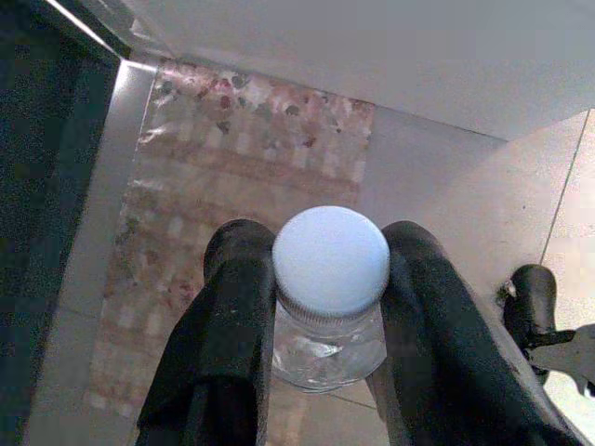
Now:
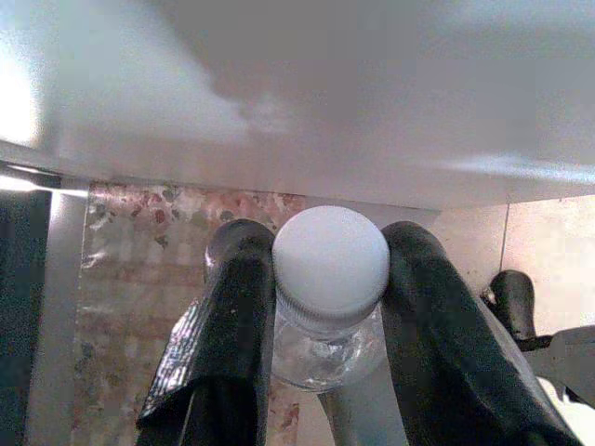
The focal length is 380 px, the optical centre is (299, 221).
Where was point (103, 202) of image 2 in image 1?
[171, 79]
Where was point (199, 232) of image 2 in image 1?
[261, 124]
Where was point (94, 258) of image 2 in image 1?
[153, 134]
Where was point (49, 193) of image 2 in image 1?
[117, 62]
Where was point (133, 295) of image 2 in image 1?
[185, 176]
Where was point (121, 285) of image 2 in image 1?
[175, 165]
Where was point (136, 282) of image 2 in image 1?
[191, 163]
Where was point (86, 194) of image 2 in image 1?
[155, 69]
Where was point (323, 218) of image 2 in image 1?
moved
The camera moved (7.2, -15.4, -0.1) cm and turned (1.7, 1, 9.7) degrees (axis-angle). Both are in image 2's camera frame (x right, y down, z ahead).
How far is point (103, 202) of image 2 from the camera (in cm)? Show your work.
In image 1: (171, 79)
Lens distortion: small
Corrected for the turn = (171, 79) rotated by (-1.7, -1, -9.7) degrees = (144, 115)
Shift in y = 115 − 202 = -87 px
Pixels from centre = 115 − 221 = -106 px
Depth = (focal length × move down − pixels from centre × move ahead) ÷ shift = (380 × (-15.4) − (-106) × (-0.1)) ÷ (-87) = (-5852 − 10.6) ÷ (-87) = -5862.6 ÷ (-87) = 67.4 cm
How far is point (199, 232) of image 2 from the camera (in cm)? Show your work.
In image 1: (261, 124)
Lens distortion: small
Corrected for the turn = (261, 124) rotated by (-1.7, -1, -9.7) degrees = (240, 144)
Shift in y = 144 − 232 = -88 px
Pixels from centre = 144 − 221 = -77 px
Depth = (focal length × move down − pixels from centre × move ahead) ÷ shift = (380 × (-15.4) − (-77) × (-0.1)) ÷ (-88) = (-5852 − 7.7) ÷ (-88) = -5859.7 ÷ (-88) = 66.6 cm
